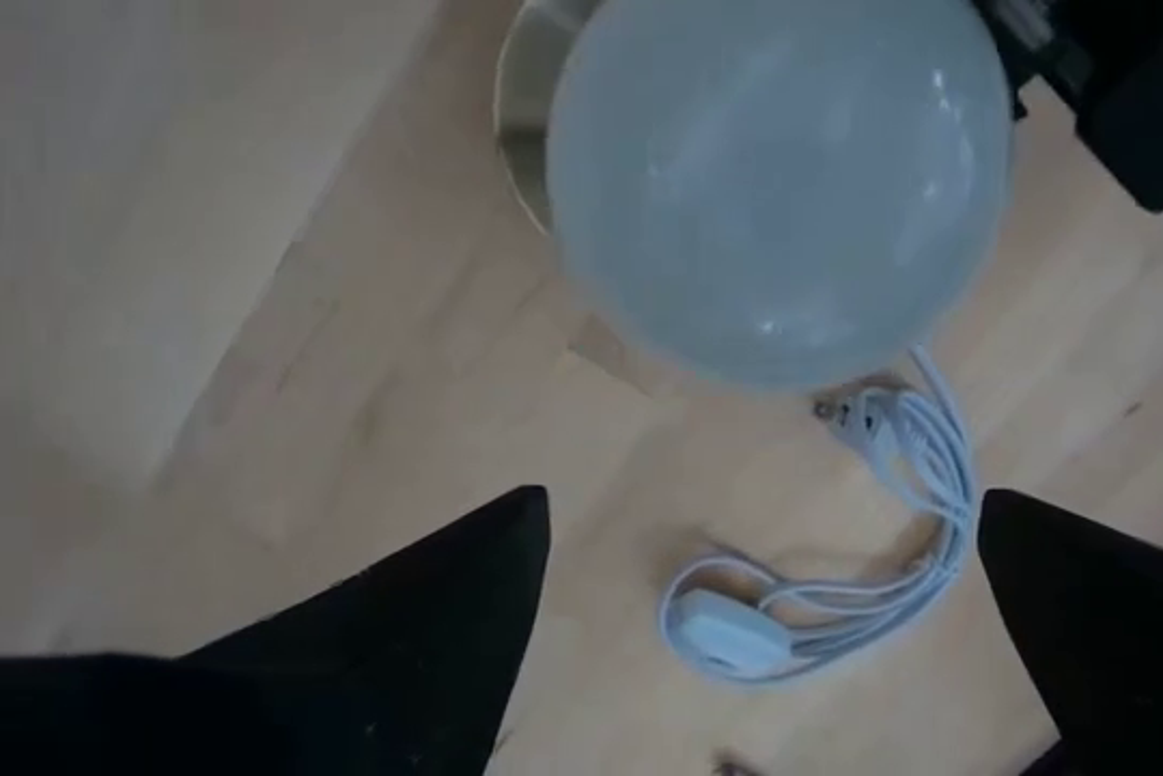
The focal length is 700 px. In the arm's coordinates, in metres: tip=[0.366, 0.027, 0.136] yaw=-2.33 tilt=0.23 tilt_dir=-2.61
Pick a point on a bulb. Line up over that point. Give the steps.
Bulb: pixel (778, 182)
Where the gripper would land: (631, 282)
Gap right in the picture ≈ 0.002 m
Gap up in the picture ≈ 0.049 m
Picture right, in the arm's axes = (cos(yaw), sin(yaw)) = (cos(-2.33), sin(-2.33)) = (-0.688, -0.725)
Picture up, in the arm's axes = (-sin(yaw), cos(yaw)) = (0.725, -0.688)
Move = gap right × picture right + gap up × picture up = 0.002 × (-0.688, -0.725) + 0.049 × (0.725, -0.688) = (0.034, -0.035) m
Target = tip + move = (0.366, 0.027) + (0.034, -0.035) = (0.400, -0.008) m
Distance to move = √(0.034² + (-0.035)²) = 0.049 m
Lined up before moving (within 0.02 m)? 0.049 ≥ 0.02, so no
